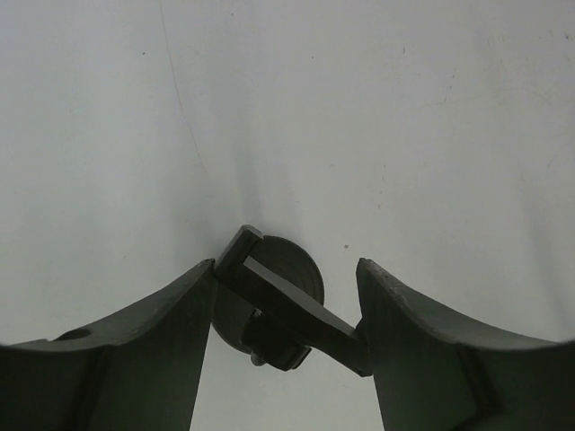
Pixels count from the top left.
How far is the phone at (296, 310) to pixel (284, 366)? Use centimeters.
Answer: 2.6 cm
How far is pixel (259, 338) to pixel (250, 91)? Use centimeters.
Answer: 30.7 cm
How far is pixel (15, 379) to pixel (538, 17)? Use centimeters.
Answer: 61.0 cm
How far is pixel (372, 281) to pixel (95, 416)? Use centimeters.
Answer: 8.7 cm
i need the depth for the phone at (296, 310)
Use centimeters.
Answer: 13.1 cm
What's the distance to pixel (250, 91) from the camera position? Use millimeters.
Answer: 379 mm
